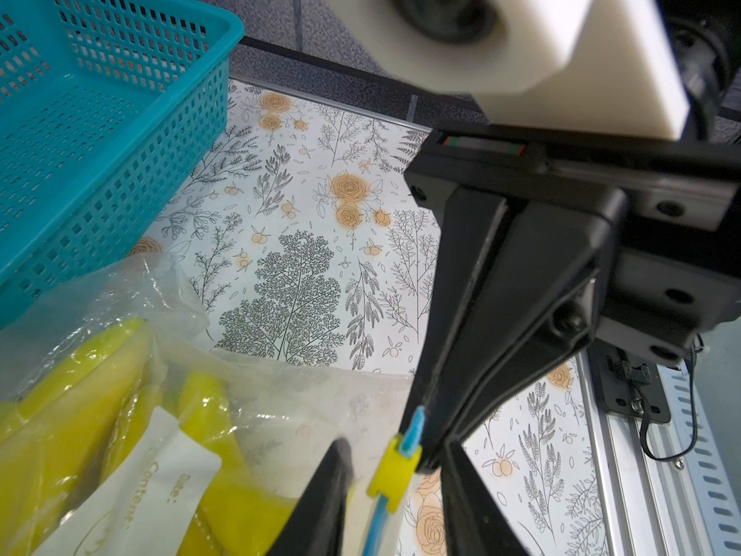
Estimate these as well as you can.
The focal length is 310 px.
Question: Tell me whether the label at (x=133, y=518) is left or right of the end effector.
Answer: Easy: left.

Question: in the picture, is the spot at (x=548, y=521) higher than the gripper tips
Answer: No.

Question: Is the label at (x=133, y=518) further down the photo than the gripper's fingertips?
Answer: Yes.

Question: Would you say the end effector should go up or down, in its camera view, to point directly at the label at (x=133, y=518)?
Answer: Down, as the camera sees it.

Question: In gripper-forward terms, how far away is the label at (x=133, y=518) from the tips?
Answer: 2.5 centimeters from the fingertips.

